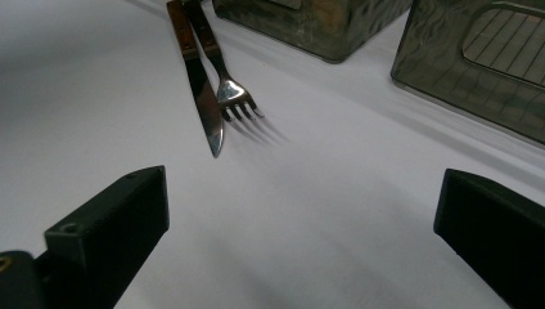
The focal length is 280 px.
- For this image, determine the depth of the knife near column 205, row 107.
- around 19.0 cm
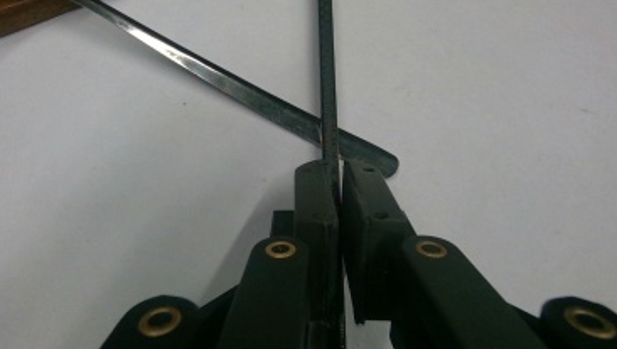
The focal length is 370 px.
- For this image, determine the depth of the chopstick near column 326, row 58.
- around 13.6 cm
